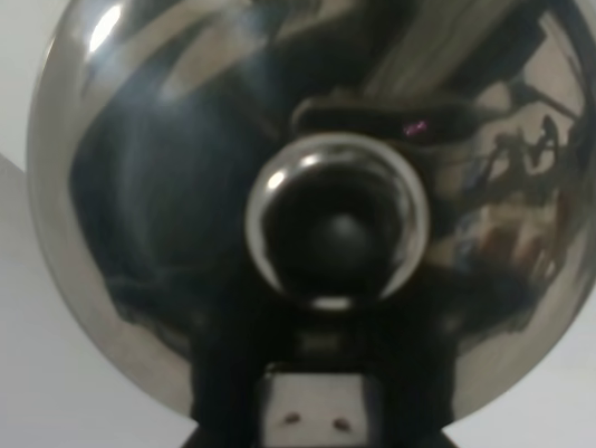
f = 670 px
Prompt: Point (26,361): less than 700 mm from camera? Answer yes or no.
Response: yes

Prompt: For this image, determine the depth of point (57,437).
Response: 405 mm

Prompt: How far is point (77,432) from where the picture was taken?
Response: 411 mm

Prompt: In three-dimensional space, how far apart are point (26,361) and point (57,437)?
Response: 50 mm

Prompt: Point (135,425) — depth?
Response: 426 mm

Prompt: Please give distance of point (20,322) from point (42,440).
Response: 74 mm

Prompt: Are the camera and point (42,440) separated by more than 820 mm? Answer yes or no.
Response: no

